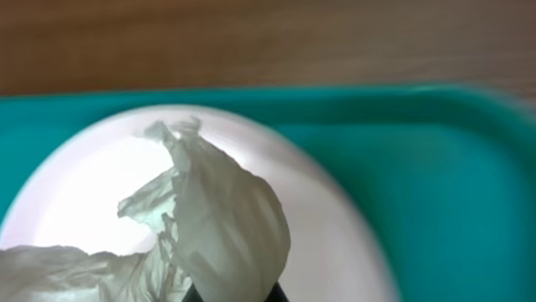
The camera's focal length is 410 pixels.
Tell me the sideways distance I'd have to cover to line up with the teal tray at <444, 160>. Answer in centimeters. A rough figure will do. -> 8 centimeters to the right
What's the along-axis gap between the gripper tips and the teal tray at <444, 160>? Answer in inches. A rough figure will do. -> 2 inches
